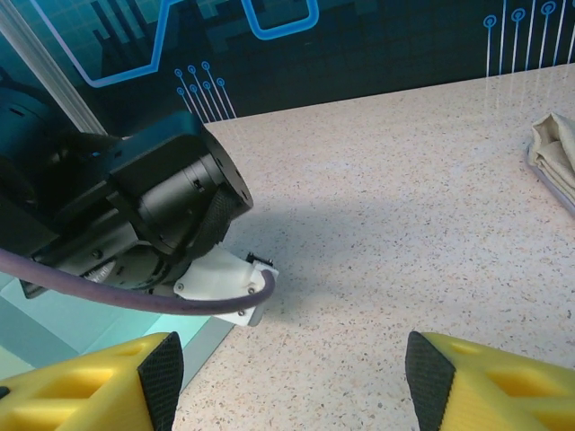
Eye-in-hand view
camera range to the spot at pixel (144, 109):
86.4 cm.
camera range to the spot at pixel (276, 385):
31.4 cm.
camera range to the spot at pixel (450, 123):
52.1 cm.
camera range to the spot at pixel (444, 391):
7.2 cm.
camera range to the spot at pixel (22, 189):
16.0 cm.
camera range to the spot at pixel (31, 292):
20.3 cm.
